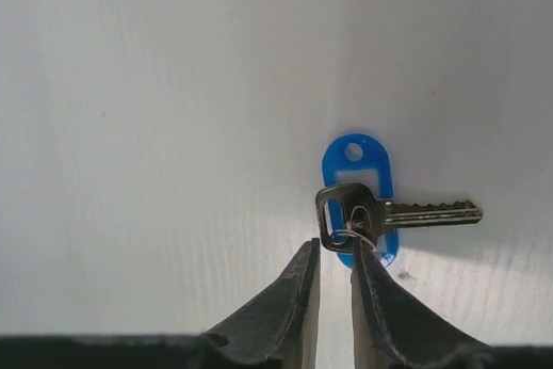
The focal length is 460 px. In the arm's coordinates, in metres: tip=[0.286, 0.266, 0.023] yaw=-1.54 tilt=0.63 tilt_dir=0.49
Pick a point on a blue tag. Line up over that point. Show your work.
Blue tag: at (356, 159)
Spot straight below the gripper: (343, 243)
Error right in the picture ~ 0.003 m
Error up in the picture ~ 0.029 m
Picture right, in the arm's axes = (cos(yaw), sin(yaw)) = (cos(-1.54), sin(-1.54)) = (0.031, -1.000)
Picture up, in the arm's axes = (-sin(yaw), cos(yaw)) = (1.000, 0.031)
Move = error right * picture right + error up * picture up = 0.003 * (0.031, -1.000) + 0.029 * (1.000, 0.031) = (0.029, -0.002) m
New position = tip + move = (0.286, 0.266) + (0.029, -0.002) = (0.315, 0.264) m
Length of the move = sqrt(0.029**2 + (-0.002)**2) = 0.029 m
Lined up already (within 0.02 m)? 0.029 >= 0.02, so no
